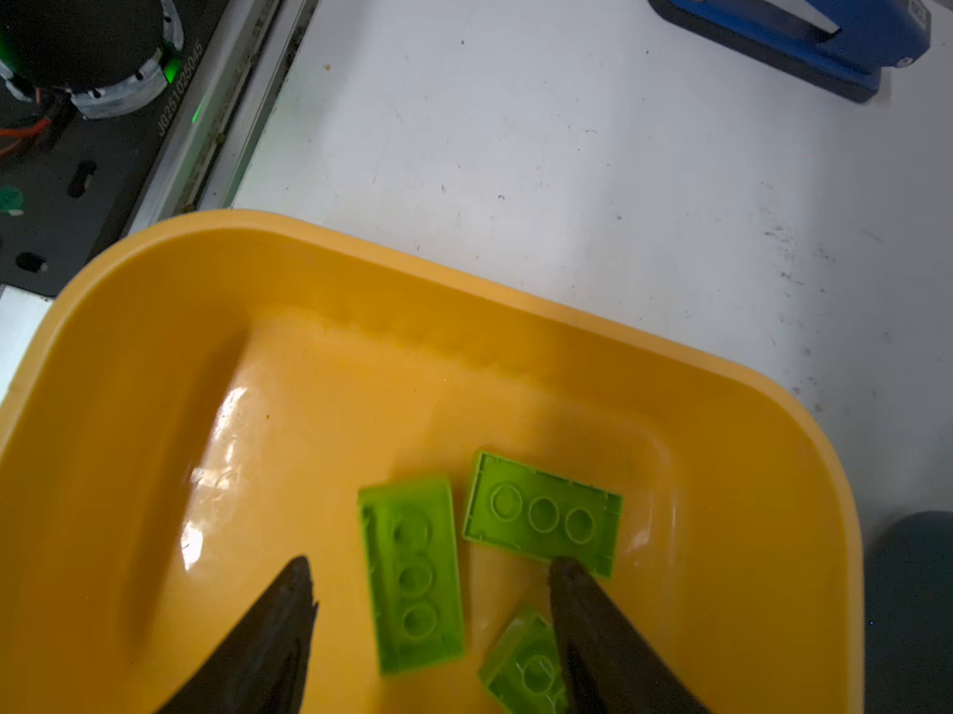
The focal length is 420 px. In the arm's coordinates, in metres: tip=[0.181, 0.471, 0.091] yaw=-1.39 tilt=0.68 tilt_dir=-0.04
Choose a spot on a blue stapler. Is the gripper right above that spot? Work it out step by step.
Blue stapler: at (788, 26)
Spot straight below the gripper: (394, 520)
Gap right in the image ≈ 0.224 m
Gap up in the image ≈ 0.242 m
Image right, in the arm's axes = (cos(yaw), sin(yaw)) = (cos(-1.39), sin(-1.39)) = (0.180, -0.984)
Image up, in the arm's axes = (-sin(yaw), cos(yaw)) = (0.984, 0.180)
Move = gap right * image right + gap up * image up = 0.224 * (0.180, -0.984) + 0.242 * (0.984, 0.180) = (0.278, -0.177) m
Target = tip + move = (0.181, 0.471) + (0.278, -0.177) = (0.459, 0.294) m
Length of the move = sqrt(0.278^2 + (-0.177)^2) = 0.330 m
Lined up (within 0.02 m)? 0.330 >= 0.02, so no
